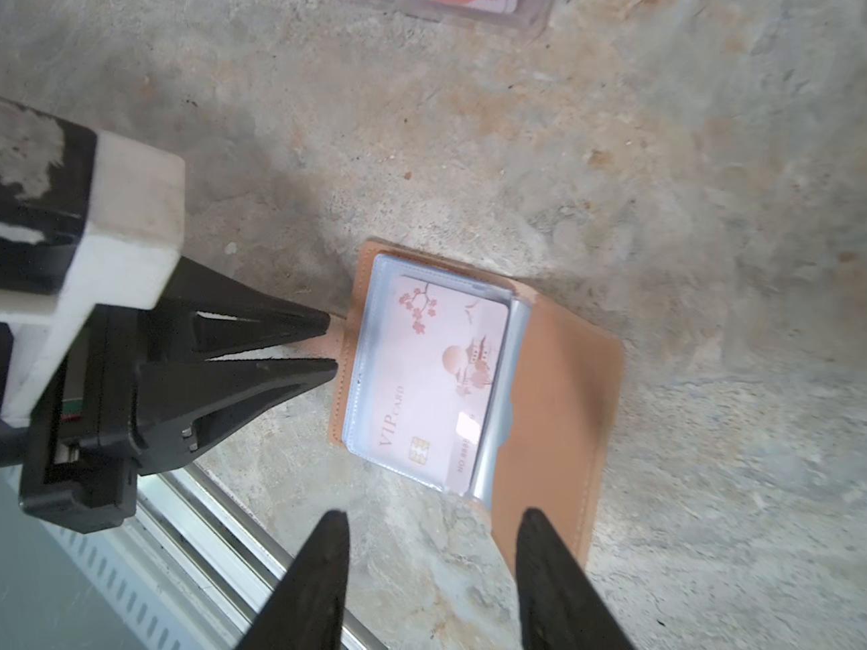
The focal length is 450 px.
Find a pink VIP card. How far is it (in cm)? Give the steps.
Position in the image: (431, 374)
Endpoints: (407, 473), (449, 288)
Span in the image = sqrt((449 - 407)^2 + (473 - 288)^2) = 190 px
True span: about 9.2 cm
Depth = focal length * true span / span in the image = 450 * 9.2 / 190 = 21.8 cm
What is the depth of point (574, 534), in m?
0.200
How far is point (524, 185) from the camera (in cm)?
20.7
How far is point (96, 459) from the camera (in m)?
0.157
